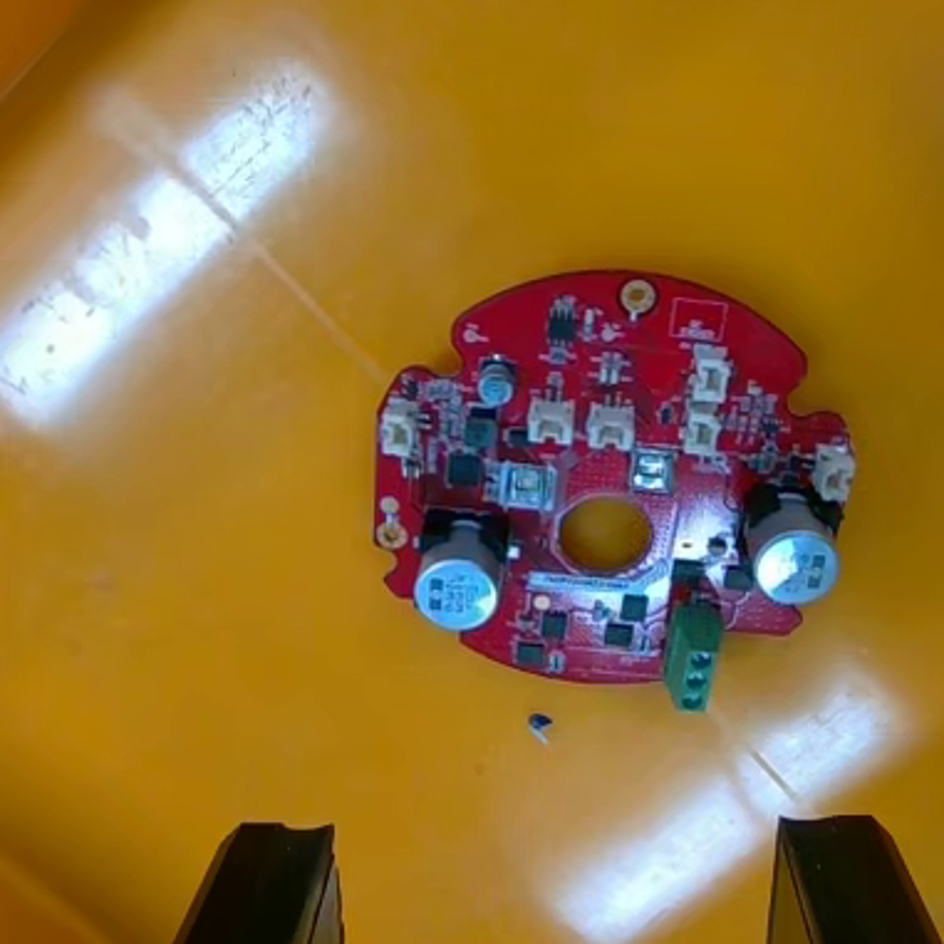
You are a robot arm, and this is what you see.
Operator: Could you tell me how long the green connector is in the real world?
Robot: About 0.8 in.
Operator: how far away is the green connector at pixel (692, 642) from the red circuit board at pixel (598, 345)
Robot: Roughly 2.4 in.
